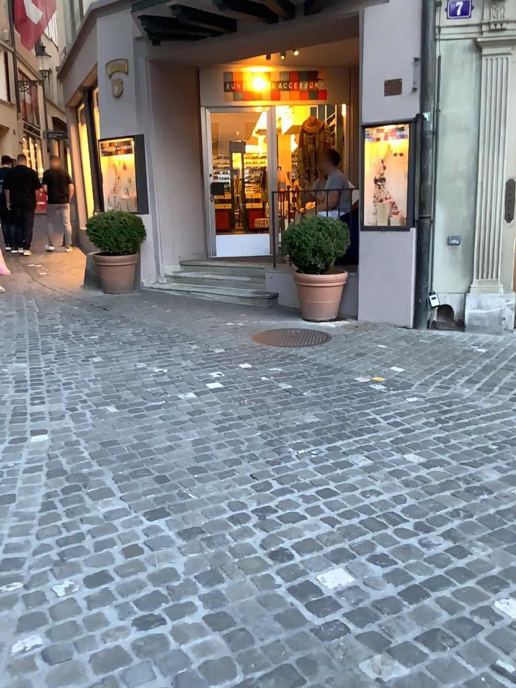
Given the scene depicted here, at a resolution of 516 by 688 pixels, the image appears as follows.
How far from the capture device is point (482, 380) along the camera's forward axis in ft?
15.1

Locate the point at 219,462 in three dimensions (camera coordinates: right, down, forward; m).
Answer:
(-0.19, 0.58, 3.18)

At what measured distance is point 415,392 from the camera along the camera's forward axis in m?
4.33

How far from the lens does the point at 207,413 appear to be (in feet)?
12.6

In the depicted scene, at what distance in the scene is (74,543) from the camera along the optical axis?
244 cm

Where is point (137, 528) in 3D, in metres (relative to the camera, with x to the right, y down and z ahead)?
(-0.47, 0.72, 2.54)

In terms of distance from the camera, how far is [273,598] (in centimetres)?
210

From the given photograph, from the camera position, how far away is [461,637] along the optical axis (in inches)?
75.5

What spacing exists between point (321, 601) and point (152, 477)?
117 centimetres

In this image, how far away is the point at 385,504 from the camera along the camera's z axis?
2756 mm

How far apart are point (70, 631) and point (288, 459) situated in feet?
4.89

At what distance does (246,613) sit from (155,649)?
0.30 meters

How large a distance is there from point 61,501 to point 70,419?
102 centimetres

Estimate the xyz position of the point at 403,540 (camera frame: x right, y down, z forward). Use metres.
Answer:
(0.55, 0.74, 2.46)

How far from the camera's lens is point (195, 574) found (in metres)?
2.24

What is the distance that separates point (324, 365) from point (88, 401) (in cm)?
183

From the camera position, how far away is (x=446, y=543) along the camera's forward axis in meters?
2.44

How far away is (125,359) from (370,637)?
3433 millimetres
